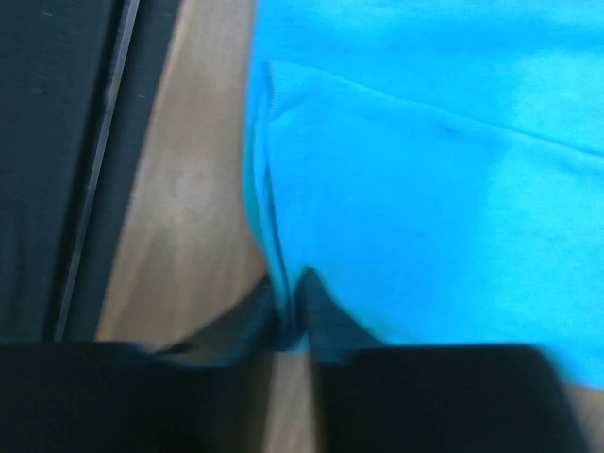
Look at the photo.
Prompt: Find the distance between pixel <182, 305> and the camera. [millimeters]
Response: 151 mm

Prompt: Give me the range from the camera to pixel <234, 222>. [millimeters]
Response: 144 mm

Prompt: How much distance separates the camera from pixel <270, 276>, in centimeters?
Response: 14.3 cm

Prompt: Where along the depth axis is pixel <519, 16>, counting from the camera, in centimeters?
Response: 12.9 cm

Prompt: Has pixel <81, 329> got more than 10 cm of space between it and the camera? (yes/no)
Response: yes

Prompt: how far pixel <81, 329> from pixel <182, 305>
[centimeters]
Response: 4.3 cm

